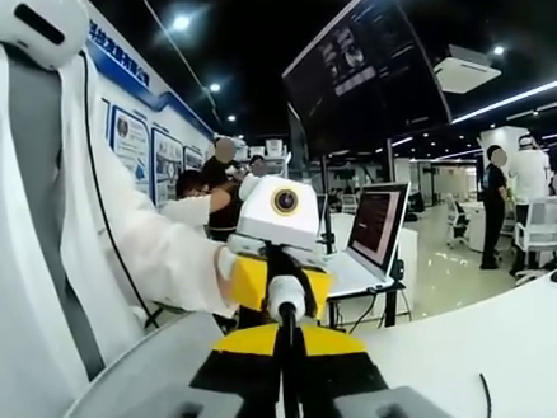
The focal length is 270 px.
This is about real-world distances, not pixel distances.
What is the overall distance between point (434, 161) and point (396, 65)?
5.822 m

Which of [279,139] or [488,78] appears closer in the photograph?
[488,78]

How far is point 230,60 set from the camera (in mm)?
2989

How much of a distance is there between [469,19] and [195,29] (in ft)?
9.607

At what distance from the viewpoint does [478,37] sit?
195.8cm

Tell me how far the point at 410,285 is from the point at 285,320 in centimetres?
231.4

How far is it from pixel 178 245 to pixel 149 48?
2.826 m

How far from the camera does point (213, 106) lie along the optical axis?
13.121 ft

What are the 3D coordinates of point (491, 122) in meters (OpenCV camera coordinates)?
(4.828, -1.984, 4.442)

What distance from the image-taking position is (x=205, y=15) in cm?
206.5

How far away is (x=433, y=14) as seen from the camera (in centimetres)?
181.7

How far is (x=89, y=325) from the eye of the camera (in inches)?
7.85

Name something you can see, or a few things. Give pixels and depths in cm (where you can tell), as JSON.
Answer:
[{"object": "cable", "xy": [290, 365]}, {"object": "gland", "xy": [288, 296], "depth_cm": 12.6}]

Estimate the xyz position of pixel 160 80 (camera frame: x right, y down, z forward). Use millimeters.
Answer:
(-1384, -1477, 2641)

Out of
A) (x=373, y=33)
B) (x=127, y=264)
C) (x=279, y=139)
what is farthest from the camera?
(x=279, y=139)

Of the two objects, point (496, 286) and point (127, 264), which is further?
point (496, 286)

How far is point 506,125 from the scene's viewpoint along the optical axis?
430.8 centimetres

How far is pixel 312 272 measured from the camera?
0.562 ft
